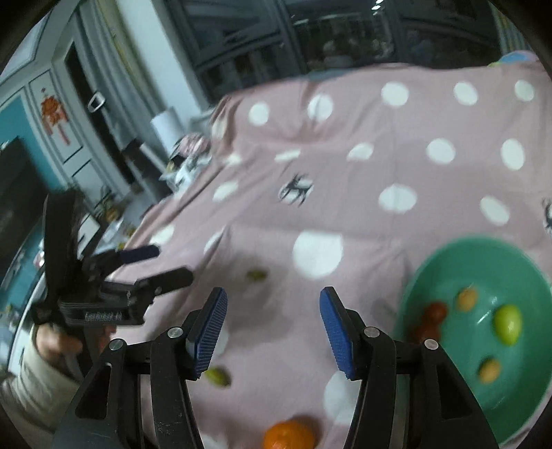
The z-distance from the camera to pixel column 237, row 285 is 30 centimeters.
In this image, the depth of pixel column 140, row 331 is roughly 26 centimeters.
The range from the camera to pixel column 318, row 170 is 45 centimeters.
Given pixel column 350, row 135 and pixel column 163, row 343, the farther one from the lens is pixel column 350, row 135.
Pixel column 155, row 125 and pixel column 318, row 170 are 103 centimeters apart.
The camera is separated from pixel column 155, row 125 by 95 centimeters.
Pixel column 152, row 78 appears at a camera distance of 97 centimeters.
